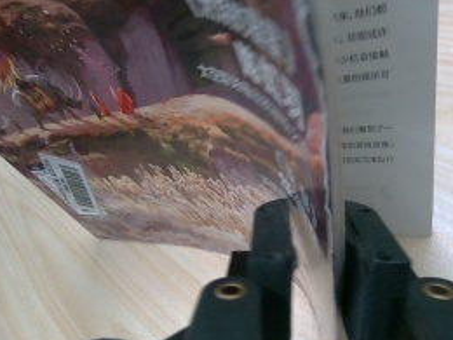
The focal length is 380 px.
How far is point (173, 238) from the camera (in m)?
0.191
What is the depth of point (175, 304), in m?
0.180
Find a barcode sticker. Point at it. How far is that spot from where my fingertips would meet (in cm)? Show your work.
Where the fingertips would meet: pixel (308, 227), depth ≈ 11.2 cm
Barcode sticker: pixel (61, 175), depth ≈ 17.5 cm
Ahead = object depth - fingertip depth = 17.5 - 11.2 = 6.3 cm
Right of the fingertips ≈ -10.9 cm
Down from the fingertips ≈ -2.1 cm
Distance = √(ahead² + right² + down²) = √(6.3² + (-10.9)² + (-2.1)²) = 12.8 cm
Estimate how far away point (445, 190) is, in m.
0.173
